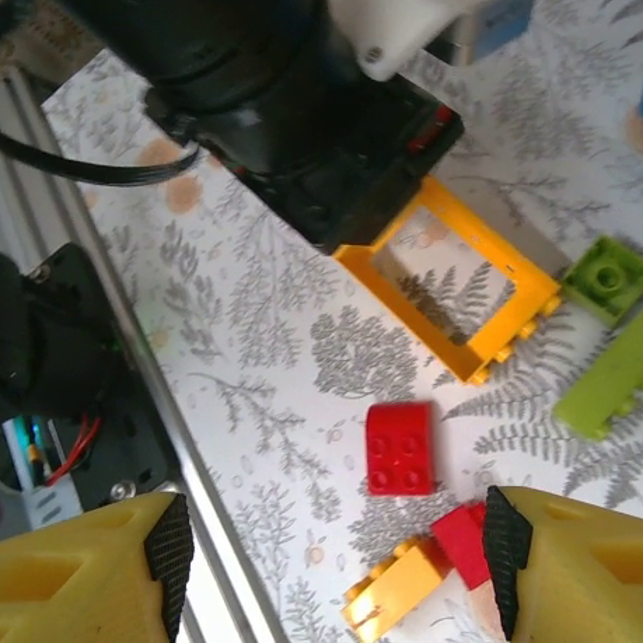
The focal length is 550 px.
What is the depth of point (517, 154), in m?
0.310
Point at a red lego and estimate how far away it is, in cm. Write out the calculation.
Pixel: (399, 432)
Opposite edges: (397, 404), (402, 495)
Span in pixels = √((402 − 397)² + (495 − 404)²) = 91 px
True span ≈ 4.5 cm
Distance = focal length × true span / span in pixels = 550 × 4.5 / 91 = 27.2 cm
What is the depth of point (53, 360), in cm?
31.1
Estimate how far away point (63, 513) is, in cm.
35.8
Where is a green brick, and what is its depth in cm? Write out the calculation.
Pixel: (611, 278)
Opposite edges: (584, 307), (632, 252)
Span in pixels = √((632 − 584)² + (307 − 252)²) = 73 px
True span ≈ 3.3 cm
Distance = focal length × true span / span in pixels = 550 × 3.3 / 73 = 24.9 cm
